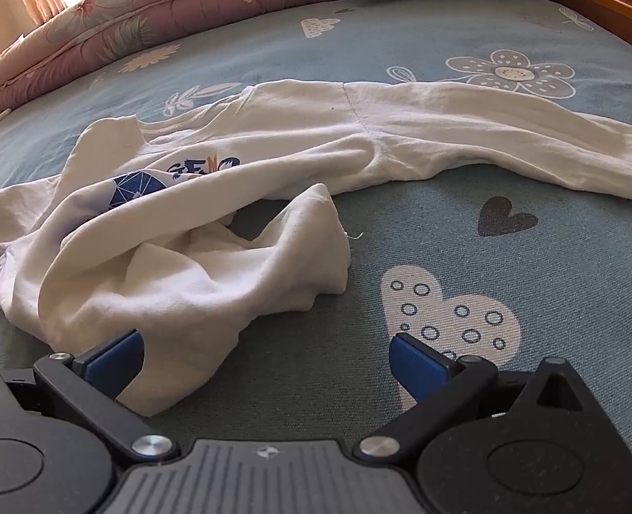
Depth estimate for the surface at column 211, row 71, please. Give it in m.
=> Estimated at 0.529 m.
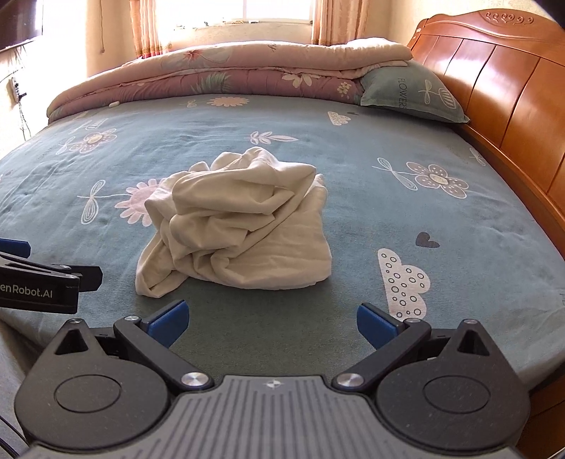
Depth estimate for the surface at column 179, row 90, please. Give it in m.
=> Estimated at 0.925 m.
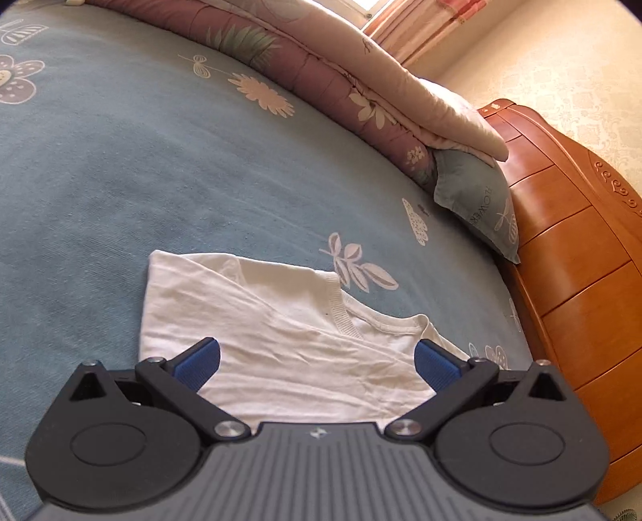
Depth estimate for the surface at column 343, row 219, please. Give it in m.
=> Estimated at 0.399 m.
